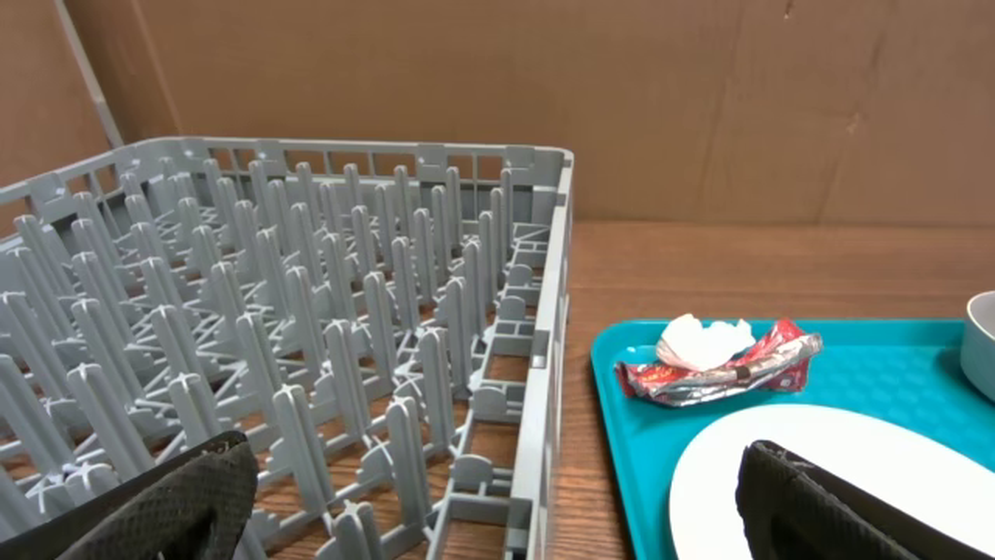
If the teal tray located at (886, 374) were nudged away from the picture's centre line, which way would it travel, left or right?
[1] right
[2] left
1
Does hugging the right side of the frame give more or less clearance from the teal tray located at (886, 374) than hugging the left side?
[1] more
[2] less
2
